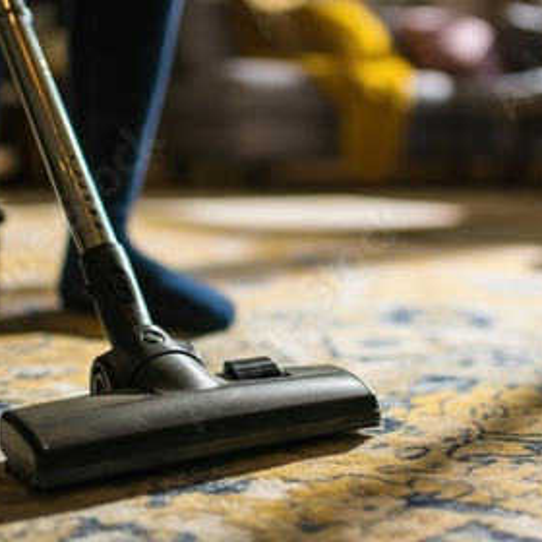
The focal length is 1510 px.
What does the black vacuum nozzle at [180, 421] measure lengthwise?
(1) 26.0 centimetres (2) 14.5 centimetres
(1)

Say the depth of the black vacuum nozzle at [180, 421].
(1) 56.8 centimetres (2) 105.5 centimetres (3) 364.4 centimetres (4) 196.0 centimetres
(2)

